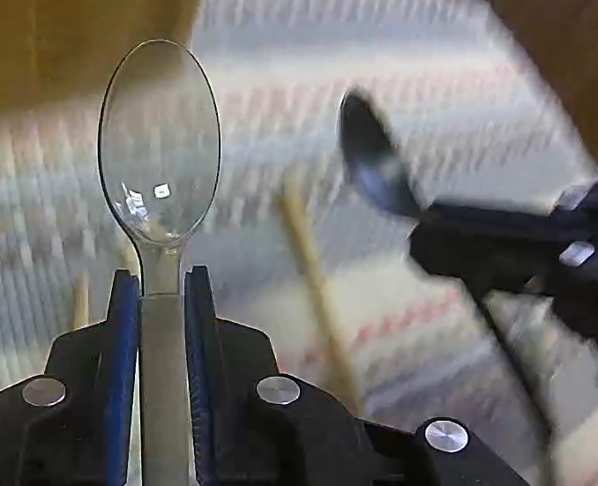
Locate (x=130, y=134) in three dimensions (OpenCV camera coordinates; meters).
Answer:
(-0.040, -0.026, 0.122)

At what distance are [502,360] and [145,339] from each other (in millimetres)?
203

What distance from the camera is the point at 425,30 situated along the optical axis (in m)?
0.36

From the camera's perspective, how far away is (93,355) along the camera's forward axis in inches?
3.55

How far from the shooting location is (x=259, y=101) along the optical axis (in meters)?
0.27

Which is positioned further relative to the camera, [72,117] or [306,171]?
[306,171]

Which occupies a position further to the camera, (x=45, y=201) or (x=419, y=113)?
(x=419, y=113)

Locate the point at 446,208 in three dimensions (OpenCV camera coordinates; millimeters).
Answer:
(45, -9, 161)

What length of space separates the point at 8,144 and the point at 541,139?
336mm

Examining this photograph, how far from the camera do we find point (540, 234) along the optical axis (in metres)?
0.15

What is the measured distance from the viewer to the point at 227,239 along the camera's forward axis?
0.748ft

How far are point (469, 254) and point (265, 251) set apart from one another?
0.11m

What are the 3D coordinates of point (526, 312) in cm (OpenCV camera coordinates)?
(12.5, 4.0, 27.5)

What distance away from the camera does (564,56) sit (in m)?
0.89

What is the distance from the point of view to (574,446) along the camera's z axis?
249 millimetres

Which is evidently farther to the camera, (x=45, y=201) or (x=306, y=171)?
(x=306, y=171)

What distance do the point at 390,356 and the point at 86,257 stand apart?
13.4cm

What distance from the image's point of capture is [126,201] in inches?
4.77

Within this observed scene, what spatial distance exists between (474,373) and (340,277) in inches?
3.24

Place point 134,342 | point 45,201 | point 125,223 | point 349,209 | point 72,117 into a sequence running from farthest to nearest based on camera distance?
point 349,209, point 72,117, point 45,201, point 125,223, point 134,342

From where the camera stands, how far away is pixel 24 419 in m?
0.07

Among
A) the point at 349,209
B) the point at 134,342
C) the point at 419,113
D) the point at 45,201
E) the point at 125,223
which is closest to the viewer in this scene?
the point at 134,342

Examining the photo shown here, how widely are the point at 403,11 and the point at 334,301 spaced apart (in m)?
0.24
